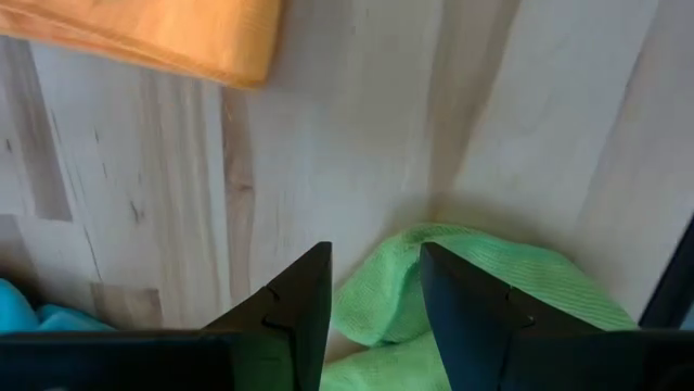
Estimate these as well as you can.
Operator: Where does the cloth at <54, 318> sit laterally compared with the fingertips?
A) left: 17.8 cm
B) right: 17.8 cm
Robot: A
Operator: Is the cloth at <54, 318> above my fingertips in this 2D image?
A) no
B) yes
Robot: A
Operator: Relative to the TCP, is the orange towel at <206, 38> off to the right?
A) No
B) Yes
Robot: A
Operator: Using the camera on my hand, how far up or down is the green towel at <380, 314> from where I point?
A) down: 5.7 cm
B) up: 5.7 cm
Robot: A
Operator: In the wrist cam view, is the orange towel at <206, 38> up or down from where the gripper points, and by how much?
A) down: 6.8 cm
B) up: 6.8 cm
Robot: B
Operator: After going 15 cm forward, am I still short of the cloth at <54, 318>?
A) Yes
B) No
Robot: B
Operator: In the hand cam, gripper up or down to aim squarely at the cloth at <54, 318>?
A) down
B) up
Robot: A
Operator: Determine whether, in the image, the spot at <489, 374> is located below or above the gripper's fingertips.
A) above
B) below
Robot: B
